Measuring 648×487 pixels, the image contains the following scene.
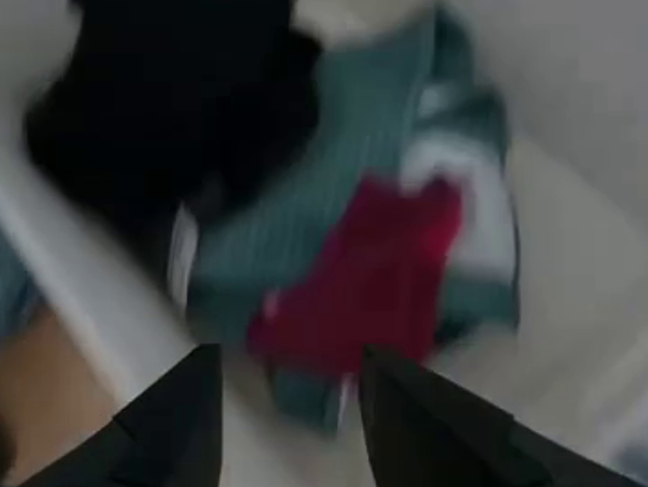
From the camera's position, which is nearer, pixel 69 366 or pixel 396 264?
pixel 396 264

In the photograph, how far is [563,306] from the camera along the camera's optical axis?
38.5 centimetres

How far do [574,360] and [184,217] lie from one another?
0.804 feet

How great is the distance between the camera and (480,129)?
0.334 metres

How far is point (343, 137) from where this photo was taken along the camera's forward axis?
0.312 metres

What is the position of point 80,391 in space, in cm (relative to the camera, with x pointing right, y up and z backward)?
(-17.1, -10.4, -39.2)

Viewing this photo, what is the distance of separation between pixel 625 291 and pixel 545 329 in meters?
0.053

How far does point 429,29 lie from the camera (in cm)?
35.8

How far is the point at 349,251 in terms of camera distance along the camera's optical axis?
11.81 inches

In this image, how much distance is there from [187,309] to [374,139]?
5.59 inches

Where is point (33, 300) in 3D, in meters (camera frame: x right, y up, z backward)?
(-0.213, -0.042, -0.406)

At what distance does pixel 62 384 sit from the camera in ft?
1.298

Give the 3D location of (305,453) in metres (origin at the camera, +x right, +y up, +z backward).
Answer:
(-0.011, -0.120, -0.336)

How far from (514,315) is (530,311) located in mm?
57

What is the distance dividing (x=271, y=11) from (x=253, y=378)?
0.665 feet

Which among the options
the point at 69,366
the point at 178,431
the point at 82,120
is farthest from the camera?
the point at 69,366

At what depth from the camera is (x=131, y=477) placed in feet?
0.187

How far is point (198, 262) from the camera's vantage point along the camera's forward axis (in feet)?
1.028

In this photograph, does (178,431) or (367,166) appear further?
(367,166)

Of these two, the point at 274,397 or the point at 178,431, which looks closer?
the point at 178,431

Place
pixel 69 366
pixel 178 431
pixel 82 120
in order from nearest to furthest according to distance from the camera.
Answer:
1. pixel 178 431
2. pixel 82 120
3. pixel 69 366

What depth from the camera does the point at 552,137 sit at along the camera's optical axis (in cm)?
41.7

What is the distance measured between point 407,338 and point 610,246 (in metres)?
0.180
